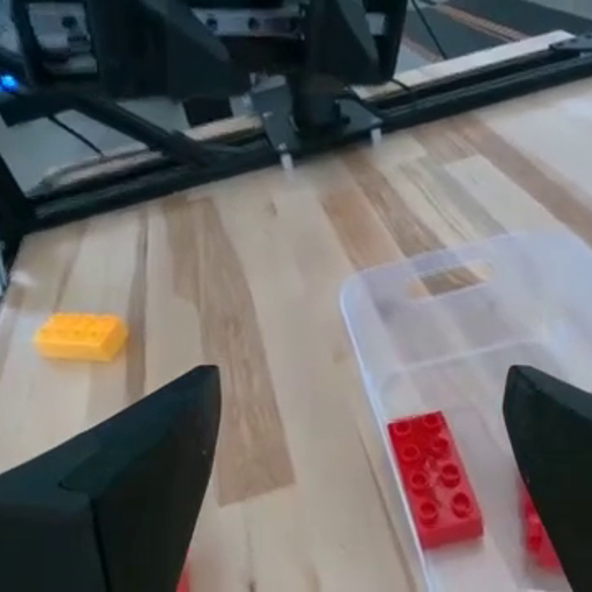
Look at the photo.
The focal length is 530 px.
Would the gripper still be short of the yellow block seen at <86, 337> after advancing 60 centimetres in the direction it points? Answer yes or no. No.
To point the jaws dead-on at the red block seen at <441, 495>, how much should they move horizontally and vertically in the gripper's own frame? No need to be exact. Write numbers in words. Five centimetres right, thirteen centimetres down.
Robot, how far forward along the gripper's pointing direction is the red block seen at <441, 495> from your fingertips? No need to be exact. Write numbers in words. Eleven centimetres.
